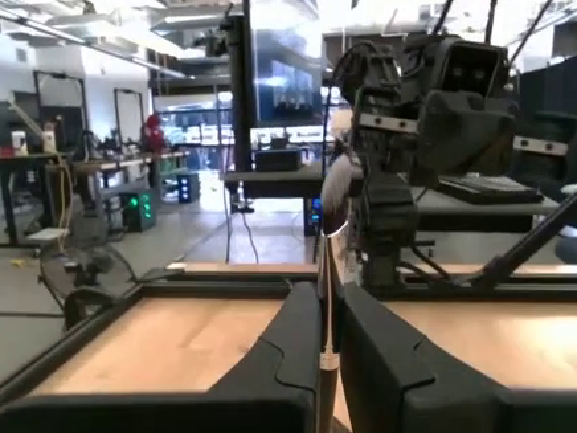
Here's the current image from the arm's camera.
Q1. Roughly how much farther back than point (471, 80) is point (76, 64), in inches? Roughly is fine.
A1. 184

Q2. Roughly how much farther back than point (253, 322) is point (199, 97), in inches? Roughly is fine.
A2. 184

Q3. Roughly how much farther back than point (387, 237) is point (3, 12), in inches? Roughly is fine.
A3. 146

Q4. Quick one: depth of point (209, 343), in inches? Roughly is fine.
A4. 20

